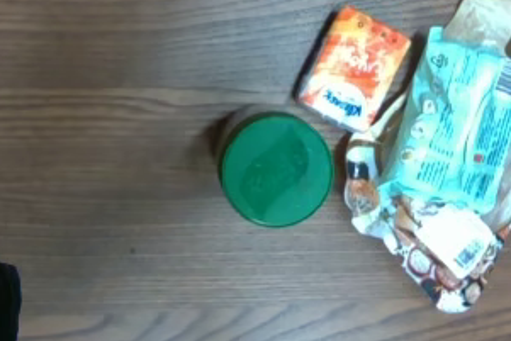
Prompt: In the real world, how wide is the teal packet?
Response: about 2.9 inches

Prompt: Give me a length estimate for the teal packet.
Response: about 4.3 inches

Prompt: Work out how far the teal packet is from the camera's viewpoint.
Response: about 14.7 inches

